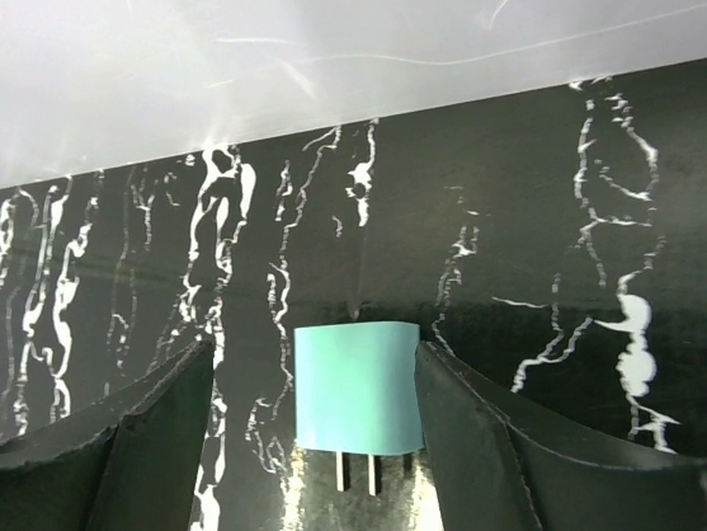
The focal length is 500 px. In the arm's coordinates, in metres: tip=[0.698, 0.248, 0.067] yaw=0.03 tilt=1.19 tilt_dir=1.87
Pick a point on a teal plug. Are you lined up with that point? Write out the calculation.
Teal plug: pixel (357, 402)
Where the gripper would land if it went straight down: (339, 358)
Error right in the image ≈ 0.006 m
Error up in the image ≈ -0.013 m
Image right, in the arm's axes = (cos(yaw), sin(yaw)) = (cos(0.03), sin(0.03)) = (1.000, 0.030)
Image up, in the arm's axes = (-sin(yaw), cos(yaw)) = (-0.030, 1.000)
Move = error right · image right + error up · image up = 0.006 · (1.000, 0.030) + (-0.013) · (-0.030, 1.000) = (0.006, -0.013) m
Goal = tip + move = (0.698, 0.248) + (0.006, -0.013) = (0.704, 0.235) m
Length of the move = √(0.006² + (-0.013)²) = 0.014 m
Lined up (within 0.02 m)? 0.014 < 0.02, so yes
